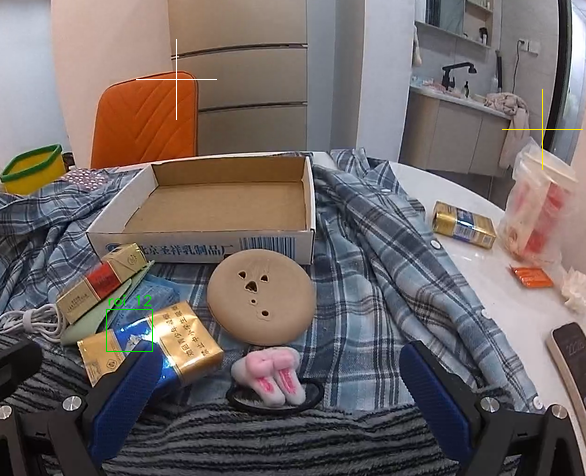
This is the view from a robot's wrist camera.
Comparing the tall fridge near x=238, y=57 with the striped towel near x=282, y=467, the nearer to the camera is the striped towel.
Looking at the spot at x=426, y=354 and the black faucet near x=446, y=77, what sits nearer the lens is the spot at x=426, y=354.
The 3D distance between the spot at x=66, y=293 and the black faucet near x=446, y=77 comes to 1979 mm.
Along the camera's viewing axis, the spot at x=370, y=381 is 174 mm out.
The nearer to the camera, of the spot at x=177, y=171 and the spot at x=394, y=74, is the spot at x=177, y=171.
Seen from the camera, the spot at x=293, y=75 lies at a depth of 987 mm.
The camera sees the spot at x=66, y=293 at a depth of 172 mm.
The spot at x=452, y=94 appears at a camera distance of 1249 mm.
